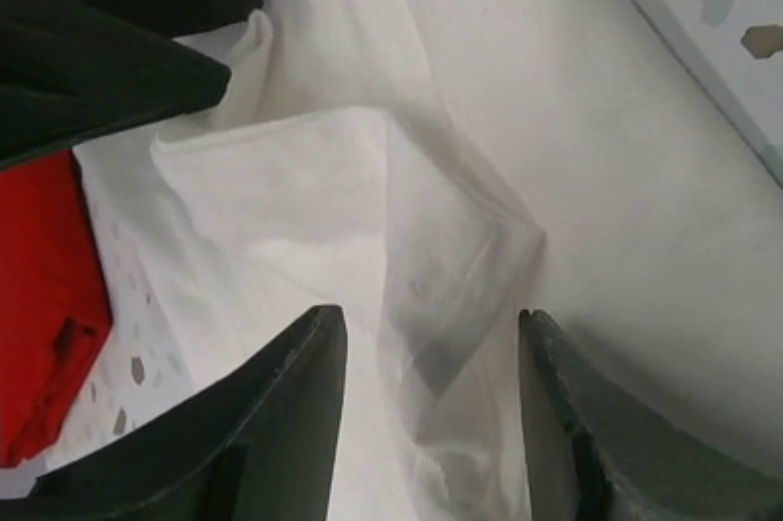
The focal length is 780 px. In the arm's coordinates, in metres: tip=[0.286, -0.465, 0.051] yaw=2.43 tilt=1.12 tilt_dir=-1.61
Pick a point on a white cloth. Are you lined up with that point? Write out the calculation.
White cloth: pixel (422, 12)
Going straight down, the gripper lands at: (479, 316)
Gap right in the picture ≈ -0.022 m
Gap up in the picture ≈ 0.063 m
Picture right, in the arm's axes = (cos(yaw), sin(yaw)) = (cos(2.43), sin(2.43)) = (-0.757, 0.653)
Picture up, in the arm's axes = (-sin(yaw), cos(yaw)) = (-0.653, -0.757)
Move = gap right × picture right + gap up × picture up = -0.022 × (-0.757, 0.653) + 0.063 × (-0.653, -0.757) = (-0.024, -0.062) m
New position = tip + move = (0.286, -0.465) + (-0.024, -0.062) = (0.262, -0.527) m
Distance to move = √((-0.024)² + (-0.062)²) = 0.066 m
Lined up (within 0.02 m)? 0.066 ≥ 0.02, so no
